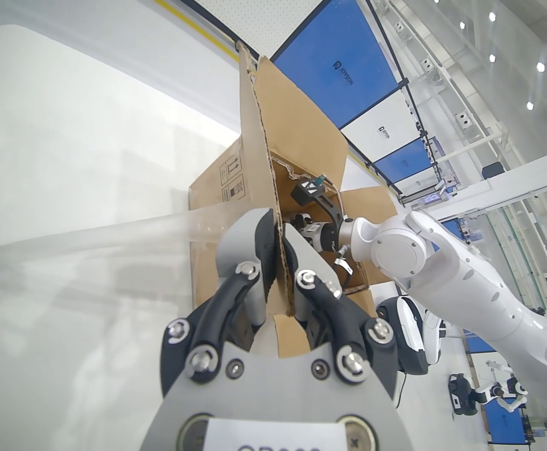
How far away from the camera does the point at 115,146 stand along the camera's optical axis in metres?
0.317

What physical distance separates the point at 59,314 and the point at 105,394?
4.24 inches

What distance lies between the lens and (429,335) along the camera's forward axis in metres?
1.838

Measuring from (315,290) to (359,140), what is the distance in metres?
3.832

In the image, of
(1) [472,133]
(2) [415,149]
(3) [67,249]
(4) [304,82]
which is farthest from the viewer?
(1) [472,133]

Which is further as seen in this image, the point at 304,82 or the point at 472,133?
the point at 472,133

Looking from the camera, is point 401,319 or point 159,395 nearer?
point 159,395

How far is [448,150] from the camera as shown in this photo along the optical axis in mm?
4972

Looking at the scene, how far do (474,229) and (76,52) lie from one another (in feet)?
25.899

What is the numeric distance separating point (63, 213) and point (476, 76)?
24.908 ft

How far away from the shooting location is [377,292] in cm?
237.7

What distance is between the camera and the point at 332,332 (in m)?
0.071

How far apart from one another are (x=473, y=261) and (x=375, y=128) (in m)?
3.508

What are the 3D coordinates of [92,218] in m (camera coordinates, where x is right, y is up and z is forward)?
(-0.255, 0.010, 0.266)

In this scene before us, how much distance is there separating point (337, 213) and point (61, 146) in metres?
0.434

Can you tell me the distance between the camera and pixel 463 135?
191.26 inches

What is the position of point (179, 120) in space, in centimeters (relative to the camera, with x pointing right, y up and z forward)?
(-21.5, 22.7, 42.9)

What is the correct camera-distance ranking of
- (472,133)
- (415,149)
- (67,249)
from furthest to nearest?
(472,133) → (415,149) → (67,249)

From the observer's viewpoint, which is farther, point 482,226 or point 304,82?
point 482,226

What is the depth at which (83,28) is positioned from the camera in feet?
3.104

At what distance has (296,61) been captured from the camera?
2.110 meters

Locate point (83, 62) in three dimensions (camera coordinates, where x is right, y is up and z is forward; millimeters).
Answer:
(-335, 277, 314)

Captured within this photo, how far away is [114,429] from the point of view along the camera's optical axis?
0.689 ft
